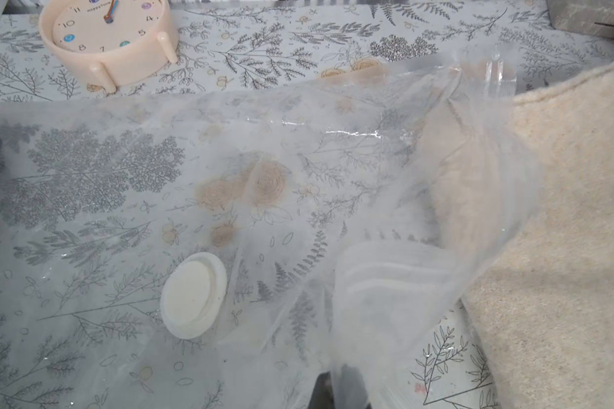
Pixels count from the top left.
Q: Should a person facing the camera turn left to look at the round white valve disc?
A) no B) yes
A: A)
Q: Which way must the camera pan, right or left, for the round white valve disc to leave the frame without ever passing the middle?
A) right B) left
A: A)
